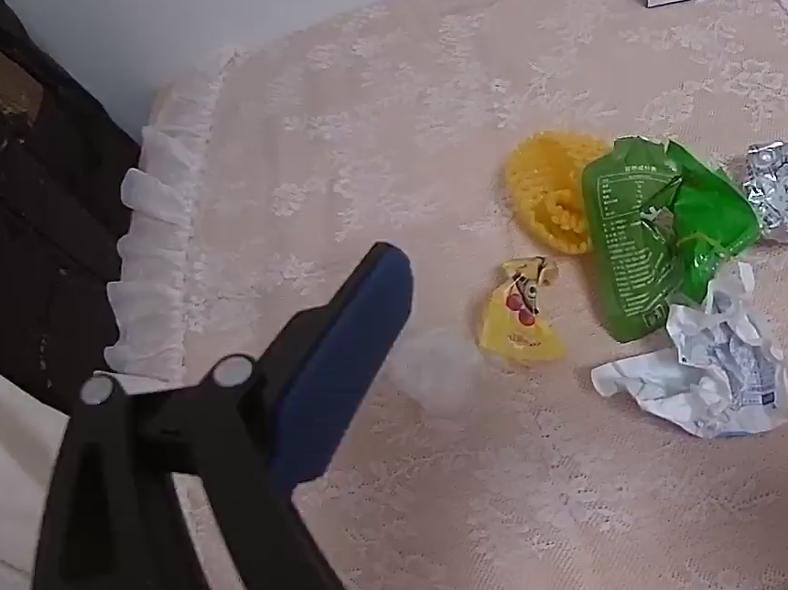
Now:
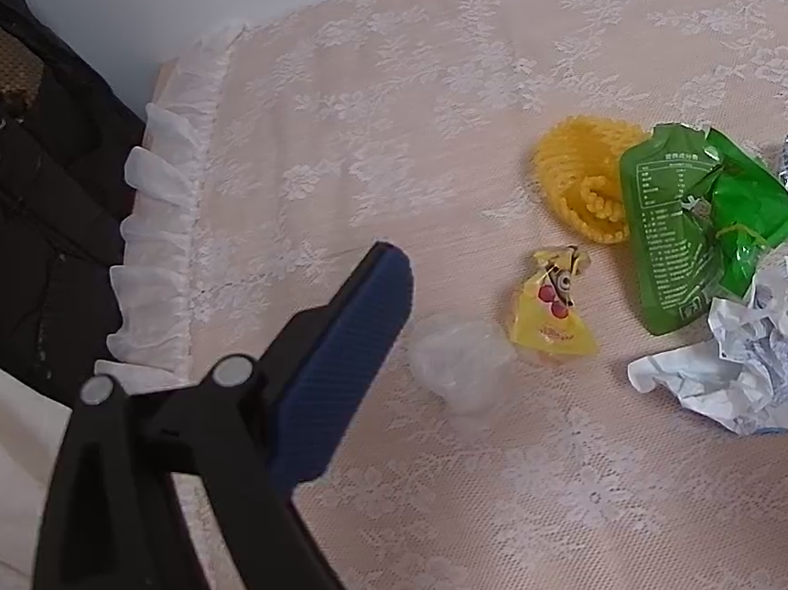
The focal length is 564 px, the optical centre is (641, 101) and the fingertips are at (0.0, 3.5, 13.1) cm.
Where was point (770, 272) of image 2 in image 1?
[726, 279]
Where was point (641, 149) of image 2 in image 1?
[602, 162]
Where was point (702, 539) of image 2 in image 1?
[669, 539]
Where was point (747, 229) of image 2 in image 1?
[706, 237]
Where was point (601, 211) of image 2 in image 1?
[566, 223]
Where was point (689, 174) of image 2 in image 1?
[648, 185]
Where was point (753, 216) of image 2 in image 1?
[714, 225]
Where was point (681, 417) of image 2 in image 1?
[646, 421]
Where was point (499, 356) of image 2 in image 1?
[471, 362]
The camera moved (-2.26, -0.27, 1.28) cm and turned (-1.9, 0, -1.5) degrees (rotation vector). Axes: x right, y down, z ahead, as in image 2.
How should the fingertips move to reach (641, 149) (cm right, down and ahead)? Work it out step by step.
In image 1: (602, 162)
Lens distortion: small
Corrected for the turn = (602, 162) rotated by (1.9, 0, 1.5) degrees = (601, 142)
Disparity in x = 601 − 641 = -40 px
Pixels from centre = 601 − 641 = -40 px
Depth = (focal length × move right − pixels from centre × move ahead) / disparity = (564 × (-2.26) − (-40) × 1.28) / (-40) = (-1274.64 − (-51.2)) / (-40) = -1223.44 / (-40) = 30.6 cm
Right of the camera = (x − centre x) × depth / focal length = (641 − 641) × 30.6 / 564 = 0.0 cm
Down from the camera = (y − centre y) × depth / focal length = (149 − 101) × 30.6 / 564 = 2.6 cm
From the fingertips = (right, down, depth) − fingertips = (0.0, 2.6, 30.6) − (0.0, 3.5, 13.1) = (0.0, -0.9, 17.5) cm
Would the fingertips close on that exact spot? no
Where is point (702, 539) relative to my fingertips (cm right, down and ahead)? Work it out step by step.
In image 1: (669, 539)
Lens distortion: too large to triangulate
Estimated depth ≈ 21.9 cm
Right of the camera ≈ 3.1 cm
Down from the camera ≈ 22.0 cm
From the fingertips = (right, down, depth) − fingertips = (3.1, 22.0, 21.9) − (0.0, 3.5, 13.1) = (3.1, 18.5, 8.8) cm
Would the fingertips close on that exact spot? no
